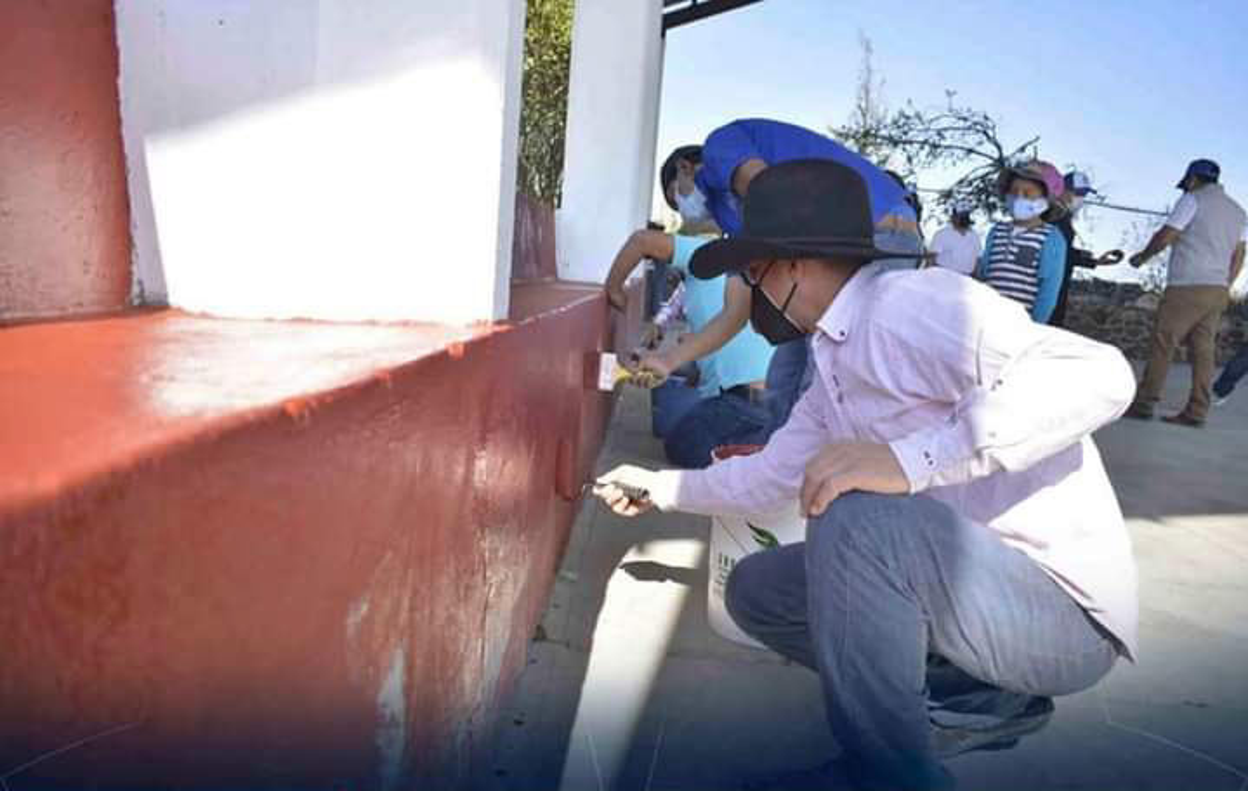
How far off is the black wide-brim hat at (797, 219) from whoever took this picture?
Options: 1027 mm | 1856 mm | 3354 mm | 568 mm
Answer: 1856 mm
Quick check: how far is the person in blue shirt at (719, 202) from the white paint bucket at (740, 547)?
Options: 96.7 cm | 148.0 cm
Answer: 96.7 cm
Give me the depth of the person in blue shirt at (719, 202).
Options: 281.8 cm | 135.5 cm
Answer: 281.8 cm
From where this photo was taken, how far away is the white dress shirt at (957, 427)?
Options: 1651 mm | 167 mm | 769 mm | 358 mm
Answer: 1651 mm
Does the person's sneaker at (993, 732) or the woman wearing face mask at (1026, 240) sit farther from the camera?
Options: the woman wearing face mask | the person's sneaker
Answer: the woman wearing face mask
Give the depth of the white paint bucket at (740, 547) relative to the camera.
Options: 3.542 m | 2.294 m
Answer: 2.294 m
